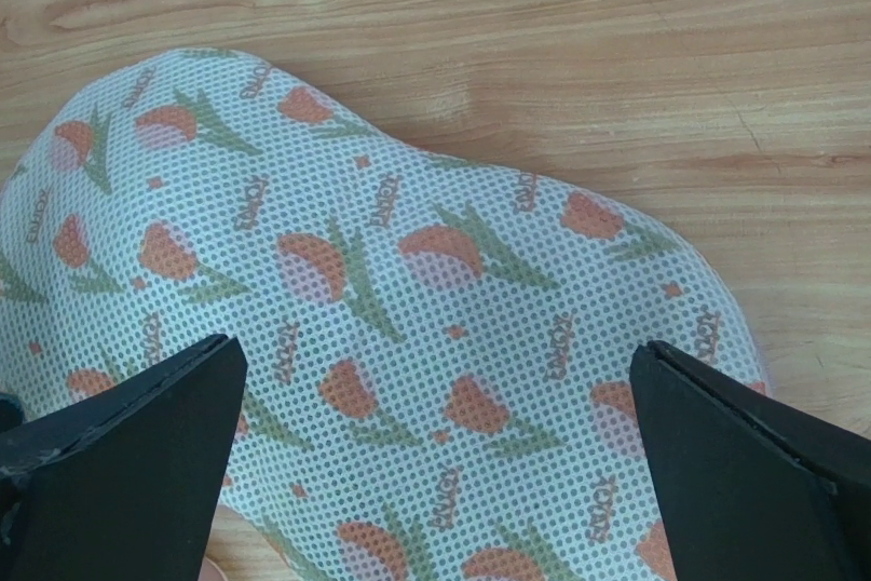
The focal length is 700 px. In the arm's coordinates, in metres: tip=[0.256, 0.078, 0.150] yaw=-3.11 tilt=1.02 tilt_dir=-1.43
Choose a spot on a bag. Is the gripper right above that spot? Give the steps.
Bag: pixel (371, 327)
Going straight down, the gripper lands at: (485, 359)
Gap right in the picture ≈ -0.038 m
Gap up in the picture ≈ 0.011 m
Picture right, in the arm's axes = (cos(yaw), sin(yaw)) = (cos(-3.11), sin(-3.11)) = (-1.000, -0.032)
Picture up, in the arm's axes = (-sin(yaw), cos(yaw)) = (0.032, -1.000)
Move = gap right × picture right + gap up × picture up = -0.038 × (-1.000, -0.032) + 0.011 × (0.032, -1.000) = (0.038, -0.010) m
Goal = tip + move = (0.256, 0.078) + (0.038, -0.010) = (0.294, 0.068) m
Length of the move = √(0.038² + (-0.010)²) = 0.039 m
Lined up (within 0.02 m)? 0.039 ≥ 0.02, so no
